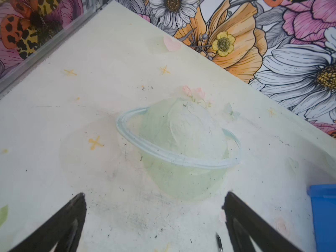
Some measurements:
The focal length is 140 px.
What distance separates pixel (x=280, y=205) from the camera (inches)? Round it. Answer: Around 12 inches.
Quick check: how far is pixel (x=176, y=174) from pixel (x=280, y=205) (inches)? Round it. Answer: approx 9 inches
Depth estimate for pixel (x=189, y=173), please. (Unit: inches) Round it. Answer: Around 10 inches.
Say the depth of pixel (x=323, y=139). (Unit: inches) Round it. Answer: That's 19 inches.
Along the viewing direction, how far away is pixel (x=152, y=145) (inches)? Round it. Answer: Around 10 inches.
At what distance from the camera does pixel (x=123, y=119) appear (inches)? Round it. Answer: 10 inches from the camera.
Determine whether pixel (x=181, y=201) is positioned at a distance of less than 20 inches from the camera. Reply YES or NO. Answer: YES.
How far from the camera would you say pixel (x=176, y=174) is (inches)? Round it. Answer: Maybe 10 inches.
